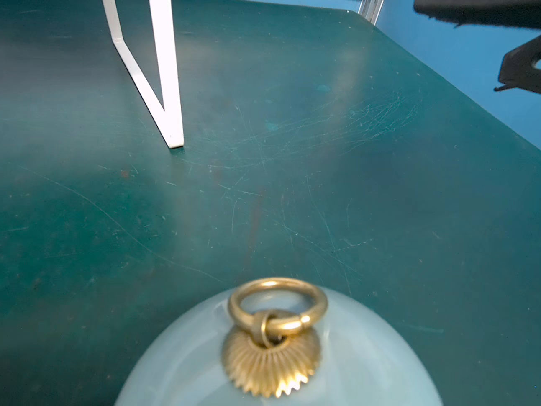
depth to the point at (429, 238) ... 8.6 in
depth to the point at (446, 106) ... 15.0 in
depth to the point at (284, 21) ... 18.9 in
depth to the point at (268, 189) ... 8.9 in
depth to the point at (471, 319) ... 7.0 in
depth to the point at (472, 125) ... 14.1 in
